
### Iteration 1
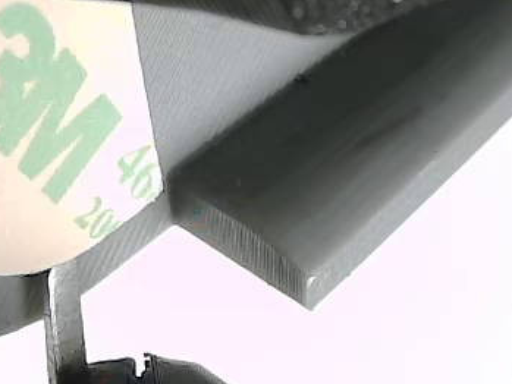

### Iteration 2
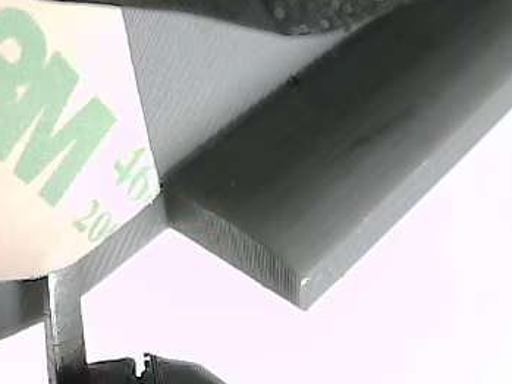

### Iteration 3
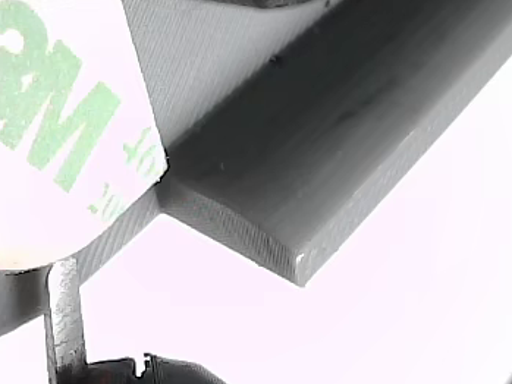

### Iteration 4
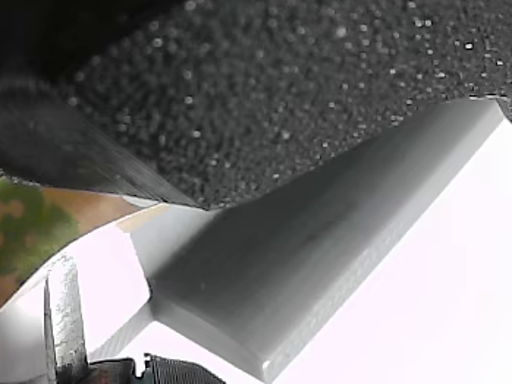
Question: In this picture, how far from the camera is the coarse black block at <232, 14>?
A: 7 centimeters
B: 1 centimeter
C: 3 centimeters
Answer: A

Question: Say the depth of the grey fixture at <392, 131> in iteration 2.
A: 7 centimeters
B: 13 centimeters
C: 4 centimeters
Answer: B

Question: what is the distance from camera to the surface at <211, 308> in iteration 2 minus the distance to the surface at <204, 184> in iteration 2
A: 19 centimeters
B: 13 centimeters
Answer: B

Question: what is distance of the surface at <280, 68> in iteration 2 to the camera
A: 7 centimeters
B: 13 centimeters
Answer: B

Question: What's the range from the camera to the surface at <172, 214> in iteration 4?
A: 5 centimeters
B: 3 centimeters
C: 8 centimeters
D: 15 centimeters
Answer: D

